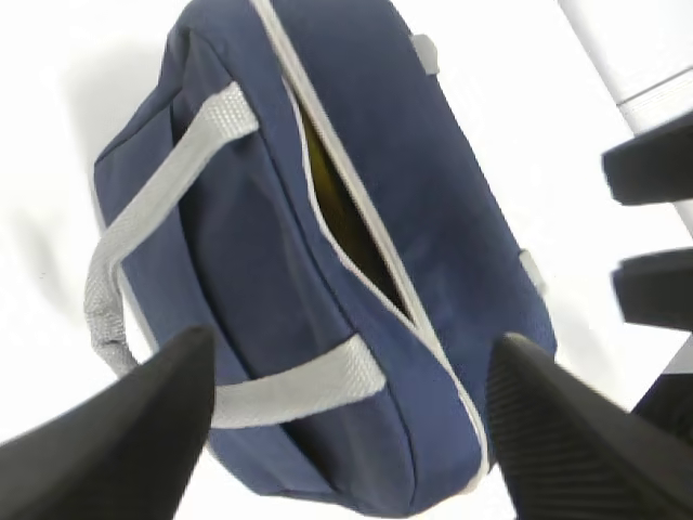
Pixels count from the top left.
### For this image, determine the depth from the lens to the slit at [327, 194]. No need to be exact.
19 cm

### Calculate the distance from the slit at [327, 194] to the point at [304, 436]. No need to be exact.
10 cm

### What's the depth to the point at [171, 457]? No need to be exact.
9 cm

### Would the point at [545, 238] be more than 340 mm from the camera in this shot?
yep

